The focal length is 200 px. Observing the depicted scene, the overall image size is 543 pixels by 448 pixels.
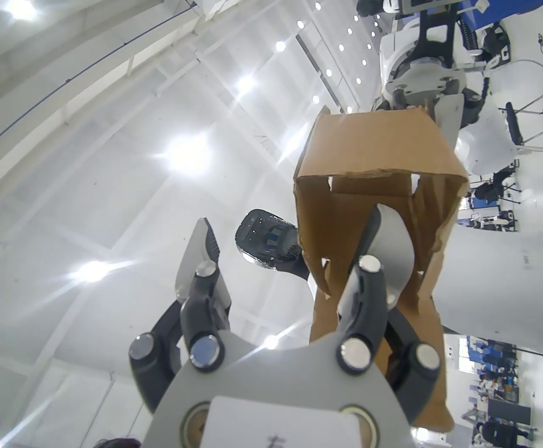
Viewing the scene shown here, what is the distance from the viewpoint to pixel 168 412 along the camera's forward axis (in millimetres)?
52

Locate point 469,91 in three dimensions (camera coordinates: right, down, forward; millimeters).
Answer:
(163, -109, 149)

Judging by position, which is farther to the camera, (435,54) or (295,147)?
(295,147)

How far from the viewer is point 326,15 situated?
5.238m

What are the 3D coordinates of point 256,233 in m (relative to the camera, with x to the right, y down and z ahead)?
(-0.037, 0.029, 0.634)

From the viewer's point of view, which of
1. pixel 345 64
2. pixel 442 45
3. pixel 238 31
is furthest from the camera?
pixel 345 64

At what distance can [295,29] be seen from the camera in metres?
4.862

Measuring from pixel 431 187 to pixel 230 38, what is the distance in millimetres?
5835

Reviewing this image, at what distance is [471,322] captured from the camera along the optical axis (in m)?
0.334

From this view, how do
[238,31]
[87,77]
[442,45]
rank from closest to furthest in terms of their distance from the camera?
[442,45]
[87,77]
[238,31]

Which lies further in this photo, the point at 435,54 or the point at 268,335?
the point at 268,335

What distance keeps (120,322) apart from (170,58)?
4.922m

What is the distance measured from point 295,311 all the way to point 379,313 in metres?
4.937

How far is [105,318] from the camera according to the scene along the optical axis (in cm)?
333.6

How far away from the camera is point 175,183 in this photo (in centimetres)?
379.9

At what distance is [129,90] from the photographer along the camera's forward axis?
3490mm

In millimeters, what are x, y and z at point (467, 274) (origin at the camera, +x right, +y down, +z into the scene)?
(349, 90, 343)

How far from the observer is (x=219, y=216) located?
13.601 ft

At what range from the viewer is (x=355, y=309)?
7.5 centimetres

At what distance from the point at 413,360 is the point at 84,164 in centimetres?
454.9

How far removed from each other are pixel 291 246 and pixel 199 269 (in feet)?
1.715

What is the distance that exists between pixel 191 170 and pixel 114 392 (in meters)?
4.089

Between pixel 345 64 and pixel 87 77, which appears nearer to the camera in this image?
pixel 87 77
